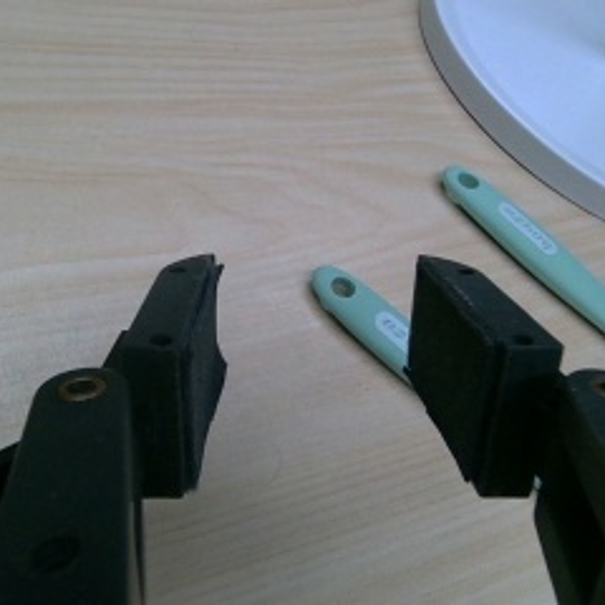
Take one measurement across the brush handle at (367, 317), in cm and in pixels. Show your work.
Real size: about 1.4 cm
Opposite edges: (351, 336), (383, 301)
Size in pixels = sqrt((383 - 351)^2 + (336 - 301)^2) = 47 px
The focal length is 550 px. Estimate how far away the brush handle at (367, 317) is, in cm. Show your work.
Depth = focal length * real size / size in pixels = 550 * 1.4 / 47 = 16.4 cm
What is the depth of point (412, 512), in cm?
13.2
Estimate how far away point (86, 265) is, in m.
0.143
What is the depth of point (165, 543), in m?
0.115
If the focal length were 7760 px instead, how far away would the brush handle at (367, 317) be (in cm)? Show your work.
Depth = focal length * real size / size in pixels = 7760 * 1.4 / 47 = 231.1 cm
